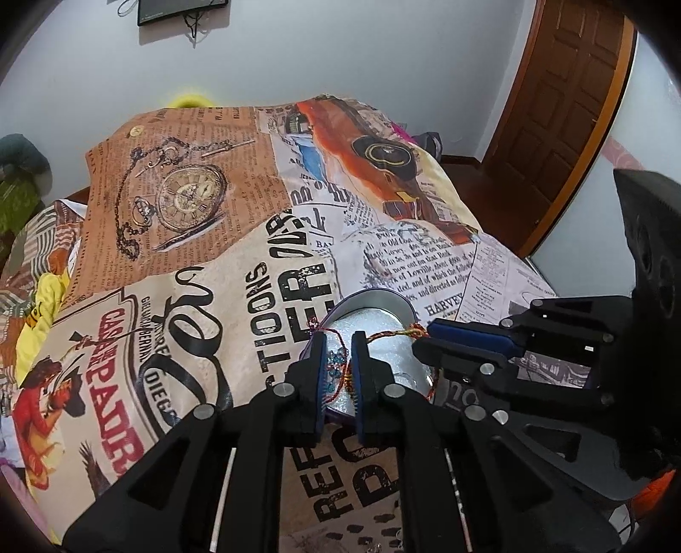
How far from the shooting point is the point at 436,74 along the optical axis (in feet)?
3.85

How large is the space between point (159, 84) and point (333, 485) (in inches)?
55.04

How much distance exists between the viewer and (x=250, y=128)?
52.0 cm

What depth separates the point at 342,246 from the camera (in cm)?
24.5

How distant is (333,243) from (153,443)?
0.26 metres

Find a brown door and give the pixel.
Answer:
(566, 84)

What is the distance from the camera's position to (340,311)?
181mm

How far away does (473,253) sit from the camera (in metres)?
0.27

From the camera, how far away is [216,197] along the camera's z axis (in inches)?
14.43

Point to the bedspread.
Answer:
(212, 297)

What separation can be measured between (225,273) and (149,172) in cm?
29.6

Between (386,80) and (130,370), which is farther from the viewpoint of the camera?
(386,80)

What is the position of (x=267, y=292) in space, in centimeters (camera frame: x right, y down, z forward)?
(-5.7, 1.4, 19.9)

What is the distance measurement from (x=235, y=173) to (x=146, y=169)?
173 millimetres

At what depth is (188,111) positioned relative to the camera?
1.505 feet

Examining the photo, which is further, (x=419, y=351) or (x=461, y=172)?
(x=461, y=172)

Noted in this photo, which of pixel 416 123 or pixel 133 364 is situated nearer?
pixel 133 364

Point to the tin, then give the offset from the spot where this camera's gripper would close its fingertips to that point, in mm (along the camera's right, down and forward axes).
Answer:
(375, 297), offset (25, -17, 60)

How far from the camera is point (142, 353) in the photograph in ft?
0.54

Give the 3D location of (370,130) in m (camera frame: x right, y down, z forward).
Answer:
(0.070, -0.348, 0.564)
